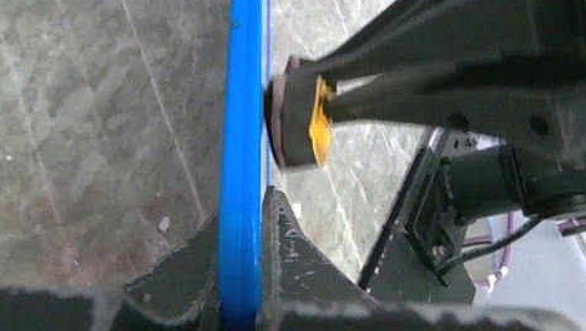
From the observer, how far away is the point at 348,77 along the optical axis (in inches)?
8.11

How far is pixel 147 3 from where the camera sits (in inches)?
12.05

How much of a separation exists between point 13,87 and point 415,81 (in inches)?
6.81

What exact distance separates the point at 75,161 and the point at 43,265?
5.0cm

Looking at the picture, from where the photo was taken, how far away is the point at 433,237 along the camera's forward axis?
18.48 inches

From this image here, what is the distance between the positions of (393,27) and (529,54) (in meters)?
0.054

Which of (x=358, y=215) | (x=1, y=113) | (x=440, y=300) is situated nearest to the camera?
(x=1, y=113)

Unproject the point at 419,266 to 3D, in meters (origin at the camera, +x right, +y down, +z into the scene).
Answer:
(0.105, 0.084, 0.453)

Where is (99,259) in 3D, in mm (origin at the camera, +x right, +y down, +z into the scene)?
(-88, 43, 245)

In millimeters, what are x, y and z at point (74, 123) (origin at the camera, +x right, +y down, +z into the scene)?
(-103, -20, 252)

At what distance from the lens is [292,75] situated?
0.639 feet

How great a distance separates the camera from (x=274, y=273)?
8.8 centimetres

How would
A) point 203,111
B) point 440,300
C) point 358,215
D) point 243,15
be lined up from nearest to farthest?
point 243,15
point 203,111
point 358,215
point 440,300

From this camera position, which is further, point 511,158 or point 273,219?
point 511,158

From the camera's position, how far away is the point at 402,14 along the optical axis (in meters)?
0.225

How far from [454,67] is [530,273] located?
0.550m

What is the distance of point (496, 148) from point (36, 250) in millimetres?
401

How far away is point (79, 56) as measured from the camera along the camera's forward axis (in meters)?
0.263

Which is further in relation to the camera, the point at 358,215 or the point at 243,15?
the point at 358,215

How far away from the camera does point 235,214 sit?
3.35 inches

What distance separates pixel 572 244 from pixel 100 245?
0.775 metres

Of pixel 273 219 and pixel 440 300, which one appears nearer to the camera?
pixel 273 219

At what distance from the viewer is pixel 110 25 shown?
282 millimetres
